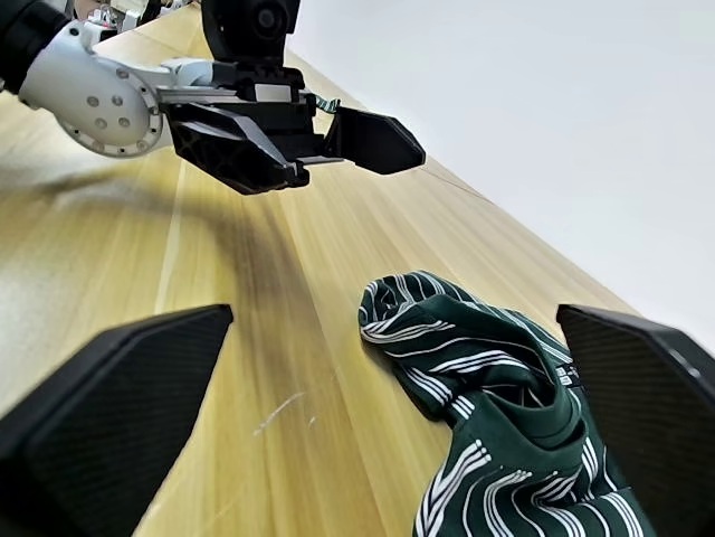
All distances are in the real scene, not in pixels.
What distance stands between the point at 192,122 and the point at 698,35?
0.751 meters

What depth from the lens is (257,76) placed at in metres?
0.222

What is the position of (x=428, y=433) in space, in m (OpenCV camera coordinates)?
(0.039, 0.090, 0.213)

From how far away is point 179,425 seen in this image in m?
0.075

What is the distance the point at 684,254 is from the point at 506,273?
0.321 metres

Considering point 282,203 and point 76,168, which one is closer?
point 76,168

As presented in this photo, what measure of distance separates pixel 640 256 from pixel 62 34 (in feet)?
2.573

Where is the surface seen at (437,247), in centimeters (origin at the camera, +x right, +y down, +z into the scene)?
(9.6, -5.7, 45.9)

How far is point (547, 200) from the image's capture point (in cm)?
68.9

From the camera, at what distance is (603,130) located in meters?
0.615

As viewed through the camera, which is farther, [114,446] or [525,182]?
[525,182]

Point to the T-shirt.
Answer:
(491,391)

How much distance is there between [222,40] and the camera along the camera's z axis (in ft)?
0.700

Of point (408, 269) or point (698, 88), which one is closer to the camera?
point (408, 269)

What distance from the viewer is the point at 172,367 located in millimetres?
74

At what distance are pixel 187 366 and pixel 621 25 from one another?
0.813m

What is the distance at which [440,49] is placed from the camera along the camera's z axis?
77.7 centimetres

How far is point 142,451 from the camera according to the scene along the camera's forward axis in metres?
0.065
